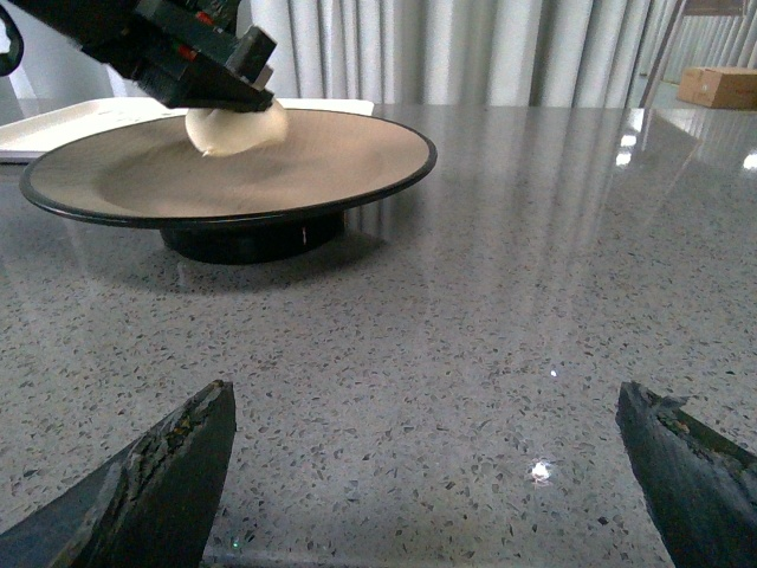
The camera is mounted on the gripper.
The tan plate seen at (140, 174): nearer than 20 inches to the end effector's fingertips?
Yes

